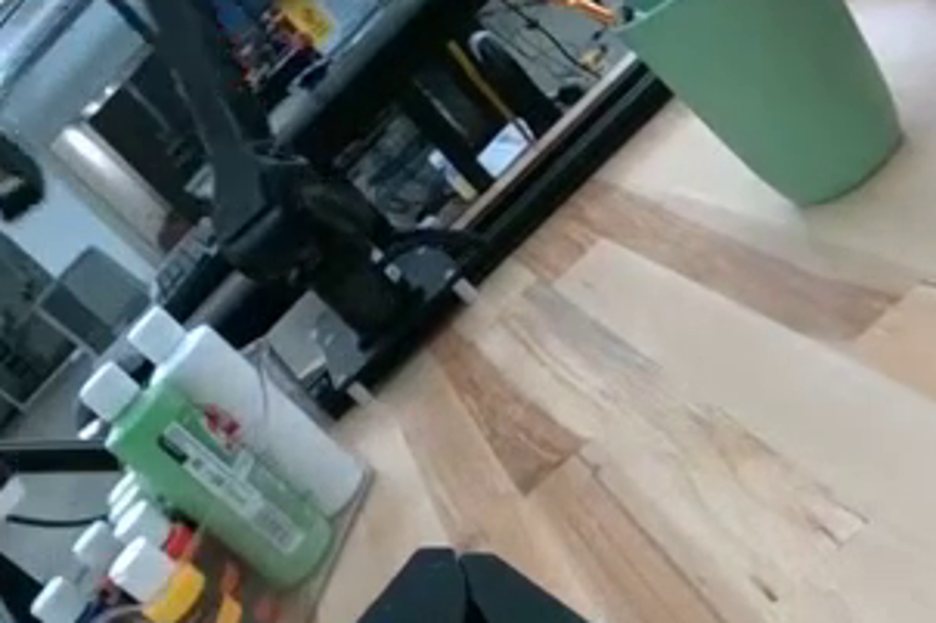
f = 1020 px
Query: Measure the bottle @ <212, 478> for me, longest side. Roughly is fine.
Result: approximately 17 cm
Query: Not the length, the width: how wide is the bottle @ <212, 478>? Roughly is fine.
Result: approximately 5 cm
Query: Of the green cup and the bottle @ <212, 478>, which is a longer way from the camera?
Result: the bottle
